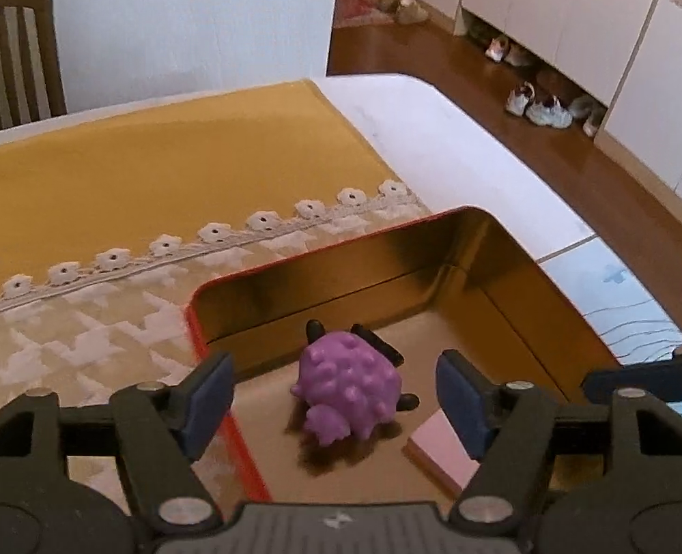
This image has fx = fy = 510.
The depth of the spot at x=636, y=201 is 67 inches.
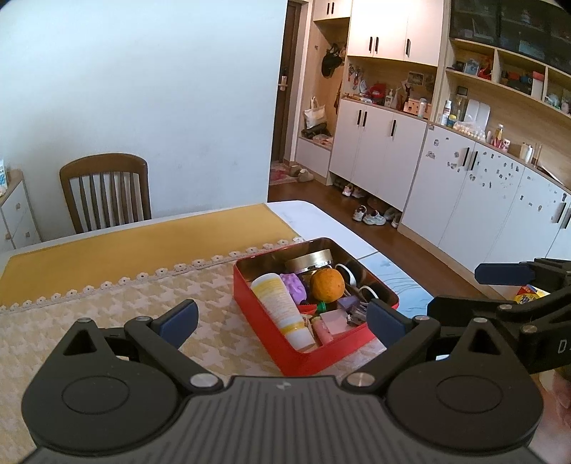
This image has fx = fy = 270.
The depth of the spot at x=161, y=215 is 49 inches.
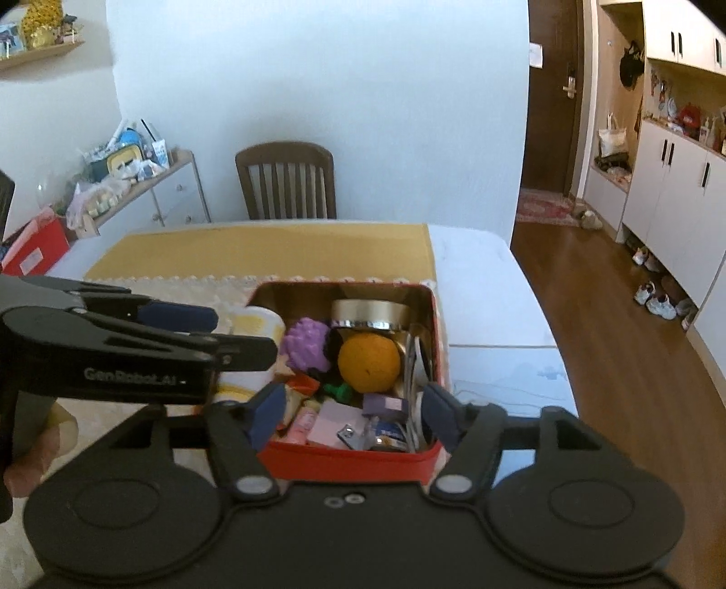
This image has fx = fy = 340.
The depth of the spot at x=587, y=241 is 78 inches.
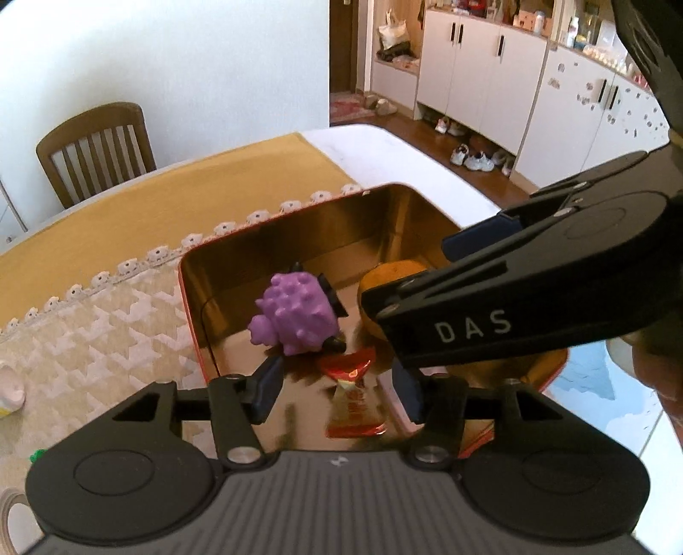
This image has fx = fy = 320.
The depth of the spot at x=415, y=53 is 86 inches.
